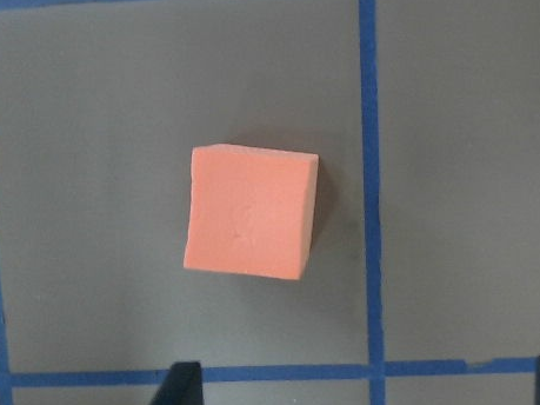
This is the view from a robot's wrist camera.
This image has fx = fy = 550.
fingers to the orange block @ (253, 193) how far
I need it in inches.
5.0 inches
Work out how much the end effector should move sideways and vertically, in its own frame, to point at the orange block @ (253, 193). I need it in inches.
1.9 inches to the left, 1.5 inches up
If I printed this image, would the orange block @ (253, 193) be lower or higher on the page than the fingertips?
higher
